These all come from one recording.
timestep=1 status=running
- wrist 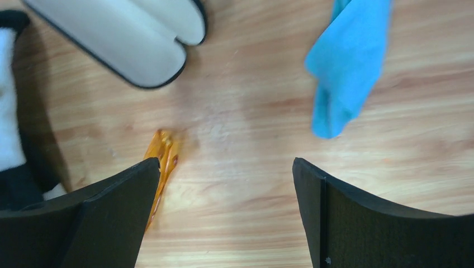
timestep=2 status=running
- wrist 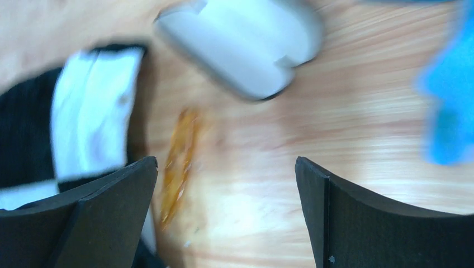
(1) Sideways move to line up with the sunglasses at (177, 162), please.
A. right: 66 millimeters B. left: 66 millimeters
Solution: B.
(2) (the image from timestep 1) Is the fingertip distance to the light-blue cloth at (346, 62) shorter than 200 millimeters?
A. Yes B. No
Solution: A.
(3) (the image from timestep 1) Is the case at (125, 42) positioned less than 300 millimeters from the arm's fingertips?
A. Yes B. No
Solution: A.
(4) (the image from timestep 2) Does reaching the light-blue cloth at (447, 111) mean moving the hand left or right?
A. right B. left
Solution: A.
